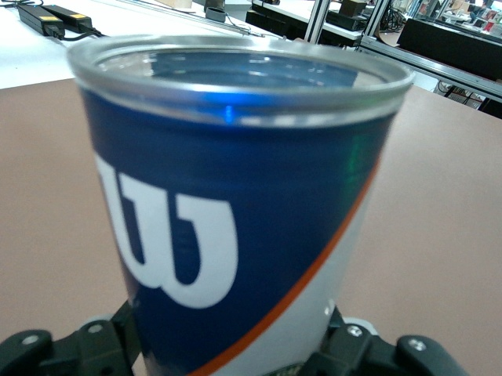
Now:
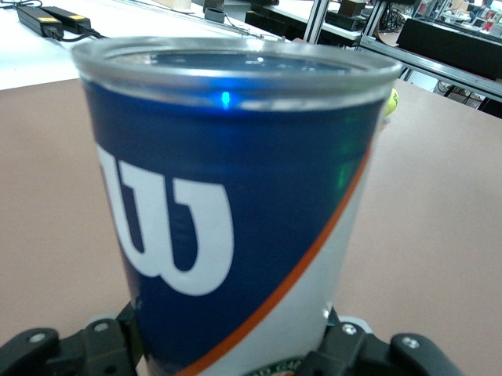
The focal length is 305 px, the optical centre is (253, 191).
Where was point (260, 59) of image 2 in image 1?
[265, 59]
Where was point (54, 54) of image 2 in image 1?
[55, 53]
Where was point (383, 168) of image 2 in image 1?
[384, 168]
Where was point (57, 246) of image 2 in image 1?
[59, 245]
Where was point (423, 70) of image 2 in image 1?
[424, 70]
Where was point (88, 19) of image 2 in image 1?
[89, 18]
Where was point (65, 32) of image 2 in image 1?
[66, 31]
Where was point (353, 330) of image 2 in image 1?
[358, 332]
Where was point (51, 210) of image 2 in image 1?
[52, 209]
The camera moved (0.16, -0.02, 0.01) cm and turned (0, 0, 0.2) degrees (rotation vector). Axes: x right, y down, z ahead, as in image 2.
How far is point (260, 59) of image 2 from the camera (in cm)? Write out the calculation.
Same point in image 1: (265, 59)
Lens distortion: small
Corrected for the turn = (265, 59) rotated by (0, 0, -0.2) degrees = (265, 59)
Shift in x = 265 - 260 = 5 px, too small to triangulate
Depth: about 12.9 cm
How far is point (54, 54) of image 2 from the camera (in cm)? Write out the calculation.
Same point in image 1: (55, 53)
Lens distortion: small
Corrected for the turn = (55, 53) rotated by (0, 0, -0.2) degrees = (55, 54)
Shift in x = 55 - 54 = 1 px, too small to triangulate
Depth: about 57.3 cm
